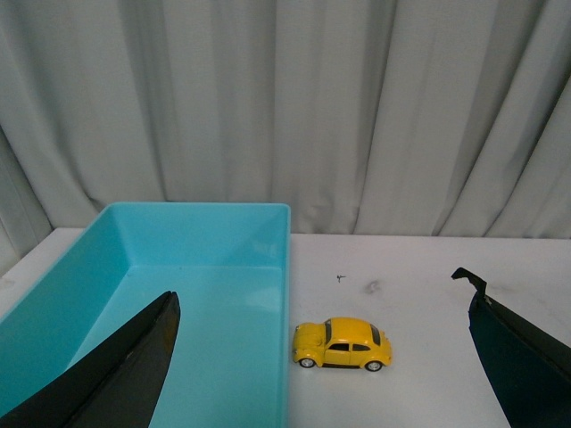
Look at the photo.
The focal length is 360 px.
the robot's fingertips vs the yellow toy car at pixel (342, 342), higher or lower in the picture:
higher
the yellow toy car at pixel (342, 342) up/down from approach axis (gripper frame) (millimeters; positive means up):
-221
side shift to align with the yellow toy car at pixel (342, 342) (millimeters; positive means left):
-49
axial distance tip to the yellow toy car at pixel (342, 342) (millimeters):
173
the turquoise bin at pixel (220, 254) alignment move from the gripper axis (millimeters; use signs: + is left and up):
100, -229
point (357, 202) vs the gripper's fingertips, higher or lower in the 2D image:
higher
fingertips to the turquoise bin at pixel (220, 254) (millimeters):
421
